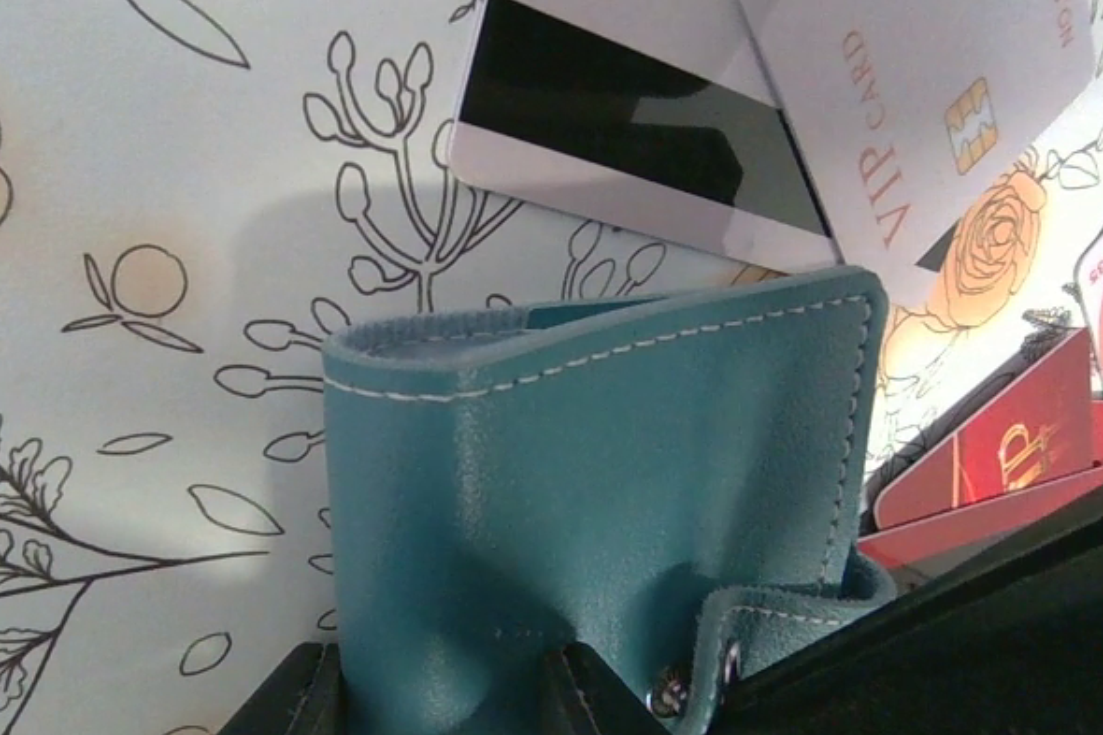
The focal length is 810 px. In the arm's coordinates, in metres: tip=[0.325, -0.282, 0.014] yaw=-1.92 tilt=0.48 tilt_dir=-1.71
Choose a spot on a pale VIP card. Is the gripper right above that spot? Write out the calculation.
Pale VIP card: pixel (926, 51)
Spot straight below the gripper: (447, 686)
Offset right in the image ≈ 0.075 m
Offset up in the image ≈ 0.071 m
Image right, in the arm's axes = (cos(yaw), sin(yaw)) = (cos(-1.92), sin(-1.92)) = (-0.342, -0.940)
Image up, in the arm's axes = (-sin(yaw), cos(yaw)) = (0.940, -0.342)
Move = offset right * image right + offset up * image up = 0.075 * (-0.342, -0.940) + 0.071 * (0.940, -0.342) = (0.041, -0.095) m
Target = tip + move = (0.325, -0.282) + (0.041, -0.095) = (0.366, -0.377) m
Distance to move = sqrt(0.041^2 + (-0.095)^2) = 0.103 m
Lined up (within 0.02 m)? 0.103 >= 0.02, so no
